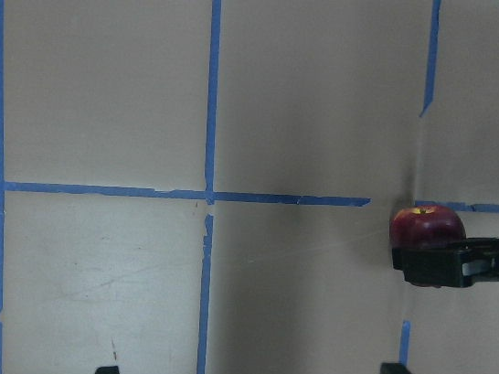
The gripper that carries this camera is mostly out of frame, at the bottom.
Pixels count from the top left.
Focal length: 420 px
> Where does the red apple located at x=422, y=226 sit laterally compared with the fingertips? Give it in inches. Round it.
8 in right
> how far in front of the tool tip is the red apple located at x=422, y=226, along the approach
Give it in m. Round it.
~0.27 m
